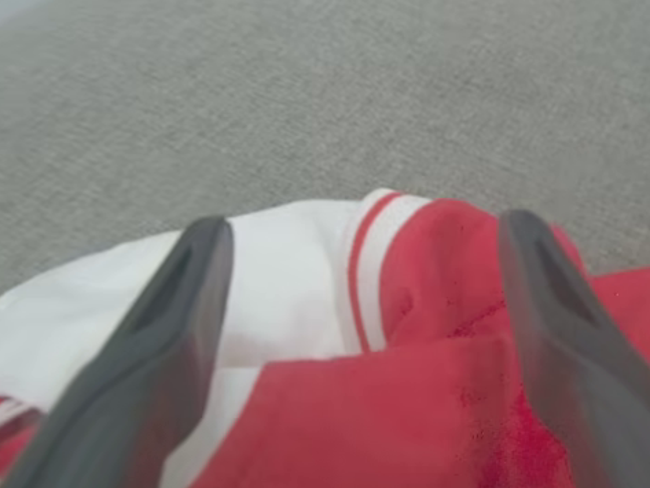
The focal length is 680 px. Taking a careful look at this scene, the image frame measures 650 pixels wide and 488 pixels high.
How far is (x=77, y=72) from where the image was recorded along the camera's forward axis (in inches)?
9.60

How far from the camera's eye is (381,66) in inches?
9.26

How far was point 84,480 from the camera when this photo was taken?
0.225 ft

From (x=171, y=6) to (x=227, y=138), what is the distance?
8.6 cm

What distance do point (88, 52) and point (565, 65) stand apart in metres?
0.175

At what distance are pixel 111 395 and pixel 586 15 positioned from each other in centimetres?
24.2

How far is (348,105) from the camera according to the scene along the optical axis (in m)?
0.224

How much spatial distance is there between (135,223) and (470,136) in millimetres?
106

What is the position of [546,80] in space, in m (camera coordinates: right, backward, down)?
(0.078, -0.228, -0.058)

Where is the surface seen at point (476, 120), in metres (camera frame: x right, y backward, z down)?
(0.050, -0.216, -0.041)

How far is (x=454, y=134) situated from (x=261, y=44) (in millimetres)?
82

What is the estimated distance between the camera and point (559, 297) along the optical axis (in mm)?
84

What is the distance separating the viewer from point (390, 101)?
8.81 inches

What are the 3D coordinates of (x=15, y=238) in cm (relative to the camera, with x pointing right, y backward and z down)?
(-8.6, -19.8, -0.2)

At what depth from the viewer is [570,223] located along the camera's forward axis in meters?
0.190

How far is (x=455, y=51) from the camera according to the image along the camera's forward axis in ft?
0.784

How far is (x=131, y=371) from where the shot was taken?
0.078 m
